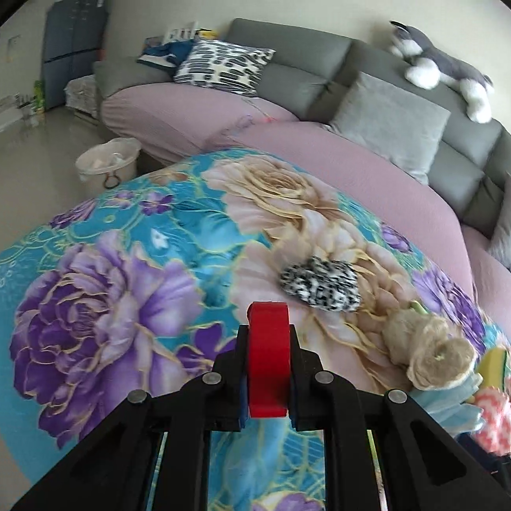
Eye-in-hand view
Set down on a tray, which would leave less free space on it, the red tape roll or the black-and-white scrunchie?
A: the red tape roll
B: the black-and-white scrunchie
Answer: B: the black-and-white scrunchie
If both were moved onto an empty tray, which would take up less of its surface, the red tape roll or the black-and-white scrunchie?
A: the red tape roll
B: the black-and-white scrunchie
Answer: A: the red tape roll
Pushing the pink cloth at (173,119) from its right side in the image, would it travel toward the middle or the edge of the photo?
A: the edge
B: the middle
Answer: A: the edge
